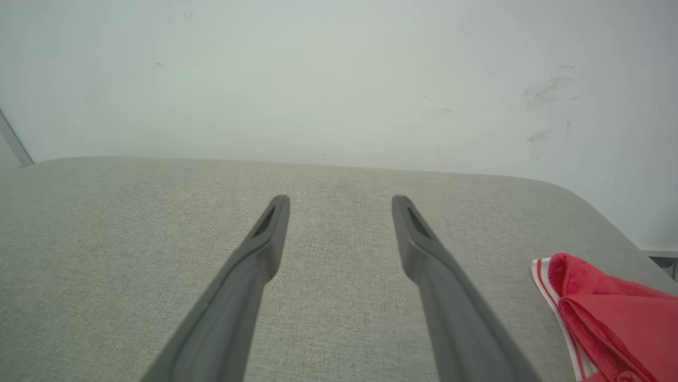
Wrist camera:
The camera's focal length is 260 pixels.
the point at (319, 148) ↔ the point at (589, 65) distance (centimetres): 56.1
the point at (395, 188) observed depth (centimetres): 39.7
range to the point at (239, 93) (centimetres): 58.4
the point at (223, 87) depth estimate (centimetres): 58.2
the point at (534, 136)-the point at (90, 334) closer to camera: point at (90, 334)
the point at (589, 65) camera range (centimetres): 46.9
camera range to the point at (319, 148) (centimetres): 62.4
